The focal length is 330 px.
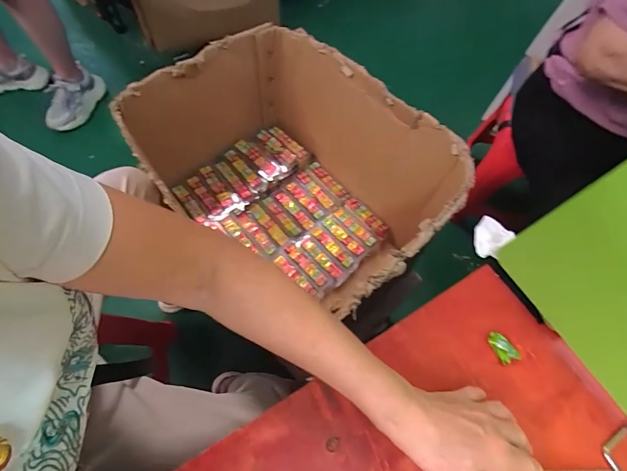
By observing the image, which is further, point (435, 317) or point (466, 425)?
point (435, 317)

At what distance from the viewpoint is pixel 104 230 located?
0.209 m

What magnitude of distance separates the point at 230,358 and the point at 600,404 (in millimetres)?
917

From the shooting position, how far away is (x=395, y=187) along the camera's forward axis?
2.552 feet

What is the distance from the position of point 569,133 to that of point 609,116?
0.406 feet

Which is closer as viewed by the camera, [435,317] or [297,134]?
[435,317]

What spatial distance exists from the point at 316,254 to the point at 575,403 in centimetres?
51.1

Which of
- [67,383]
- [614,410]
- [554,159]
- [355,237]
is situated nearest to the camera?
[67,383]

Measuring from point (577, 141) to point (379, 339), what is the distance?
0.844m

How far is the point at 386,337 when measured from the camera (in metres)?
0.374

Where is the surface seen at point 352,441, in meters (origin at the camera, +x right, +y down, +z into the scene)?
(0.039, 0.206, 0.333)

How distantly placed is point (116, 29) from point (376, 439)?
1.978m

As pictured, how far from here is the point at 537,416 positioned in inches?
13.97

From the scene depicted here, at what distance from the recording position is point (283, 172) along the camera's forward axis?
2.721 feet

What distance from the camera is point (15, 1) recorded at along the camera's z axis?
39.34 inches

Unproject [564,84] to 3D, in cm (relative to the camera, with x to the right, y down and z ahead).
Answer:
(59.5, -35.9, 78.8)

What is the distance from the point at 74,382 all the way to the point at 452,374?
0.358m

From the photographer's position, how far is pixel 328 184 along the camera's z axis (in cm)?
83.9

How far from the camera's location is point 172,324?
3.278ft

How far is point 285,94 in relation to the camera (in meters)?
0.767

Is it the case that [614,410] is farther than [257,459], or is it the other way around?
[614,410]

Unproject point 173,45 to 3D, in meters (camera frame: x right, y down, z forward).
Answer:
(-0.638, -0.866, 1.515)

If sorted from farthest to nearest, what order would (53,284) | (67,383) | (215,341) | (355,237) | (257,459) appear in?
(215,341) → (355,237) → (257,459) → (67,383) → (53,284)
